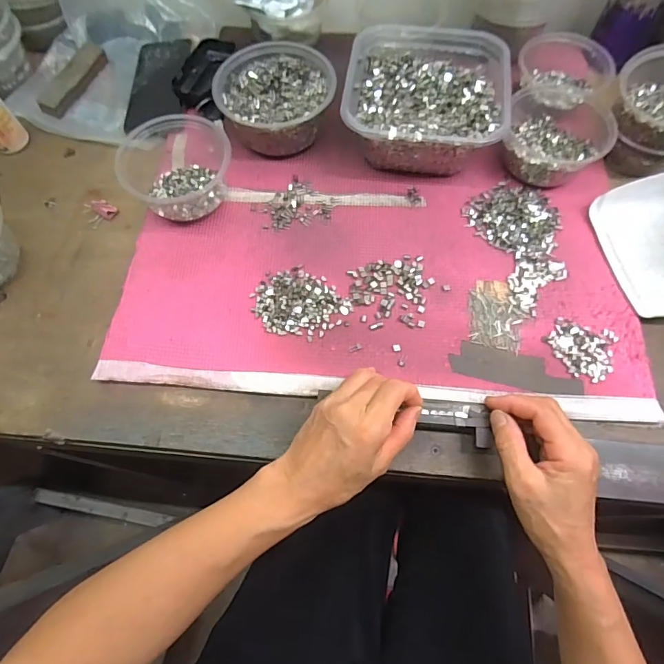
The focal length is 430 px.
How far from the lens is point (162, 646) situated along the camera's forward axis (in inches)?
11.81

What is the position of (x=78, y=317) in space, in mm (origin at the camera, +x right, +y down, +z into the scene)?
(-261, -15, 448)

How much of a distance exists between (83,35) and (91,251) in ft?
1.12

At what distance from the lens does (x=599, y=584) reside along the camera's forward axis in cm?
31.0

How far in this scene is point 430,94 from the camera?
50.7 cm

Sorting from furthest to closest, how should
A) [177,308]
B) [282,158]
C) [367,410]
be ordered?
[282,158] > [177,308] > [367,410]

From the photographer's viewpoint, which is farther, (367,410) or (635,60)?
(635,60)

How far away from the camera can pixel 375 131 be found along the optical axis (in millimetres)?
454

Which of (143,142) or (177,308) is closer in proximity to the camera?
(177,308)

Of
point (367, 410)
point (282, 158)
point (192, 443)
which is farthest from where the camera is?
point (282, 158)

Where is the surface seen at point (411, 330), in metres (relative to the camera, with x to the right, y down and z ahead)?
(0.078, -0.001, 0.428)

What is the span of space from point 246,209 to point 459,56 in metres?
0.31

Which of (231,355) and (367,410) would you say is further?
(231,355)

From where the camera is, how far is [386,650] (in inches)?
18.49

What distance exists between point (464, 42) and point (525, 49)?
7.6 centimetres

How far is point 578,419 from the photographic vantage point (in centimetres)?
39.7

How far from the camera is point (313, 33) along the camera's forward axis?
569 mm

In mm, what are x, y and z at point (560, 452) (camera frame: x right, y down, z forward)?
(169, 89, 322)

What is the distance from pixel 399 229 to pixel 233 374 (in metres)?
0.24

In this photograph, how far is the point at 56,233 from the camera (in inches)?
19.25

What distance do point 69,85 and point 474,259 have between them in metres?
0.55

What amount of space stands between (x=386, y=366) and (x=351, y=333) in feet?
0.15

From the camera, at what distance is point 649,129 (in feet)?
1.49
